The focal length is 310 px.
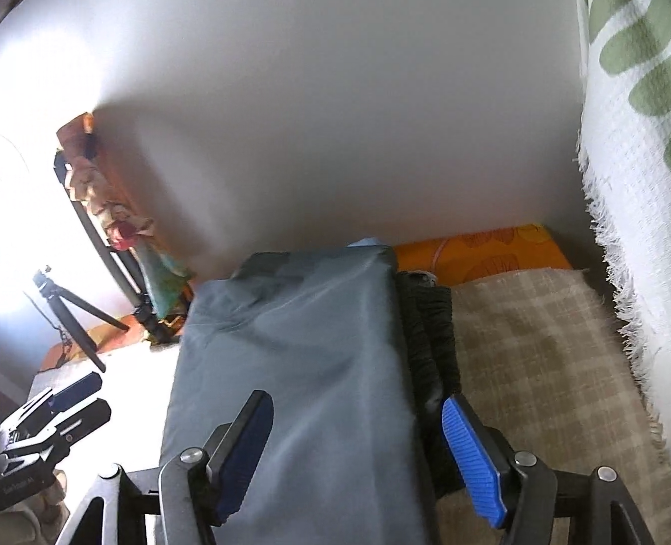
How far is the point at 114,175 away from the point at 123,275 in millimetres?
124

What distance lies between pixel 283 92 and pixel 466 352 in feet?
0.96

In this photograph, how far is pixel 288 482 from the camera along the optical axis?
14.6cm

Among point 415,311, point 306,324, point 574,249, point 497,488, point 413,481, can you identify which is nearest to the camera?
point 497,488

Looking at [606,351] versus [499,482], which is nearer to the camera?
[499,482]

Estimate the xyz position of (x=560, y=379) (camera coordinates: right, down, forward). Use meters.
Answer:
(0.191, 0.085, 0.199)

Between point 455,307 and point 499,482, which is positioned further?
point 455,307

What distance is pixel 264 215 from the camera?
1.161 ft

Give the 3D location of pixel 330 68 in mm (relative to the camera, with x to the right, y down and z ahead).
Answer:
(-8, -189, 241)

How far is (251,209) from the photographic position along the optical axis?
1.142 feet

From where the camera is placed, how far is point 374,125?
0.28m

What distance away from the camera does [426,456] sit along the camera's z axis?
0.12 meters

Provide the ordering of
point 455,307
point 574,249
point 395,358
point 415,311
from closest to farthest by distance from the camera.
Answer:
point 395,358
point 415,311
point 455,307
point 574,249

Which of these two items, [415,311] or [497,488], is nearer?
[497,488]

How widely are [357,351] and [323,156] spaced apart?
0.21 m

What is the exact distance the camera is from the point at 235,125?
27.9 cm

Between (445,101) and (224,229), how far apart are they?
28.8 cm

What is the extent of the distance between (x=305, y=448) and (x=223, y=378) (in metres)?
0.10

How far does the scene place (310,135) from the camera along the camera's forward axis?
11.38 inches

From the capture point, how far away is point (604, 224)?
202mm

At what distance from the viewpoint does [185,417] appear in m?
0.22

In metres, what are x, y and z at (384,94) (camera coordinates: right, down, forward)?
(0.043, -0.171, 0.257)

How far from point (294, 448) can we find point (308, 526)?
5.0 cm
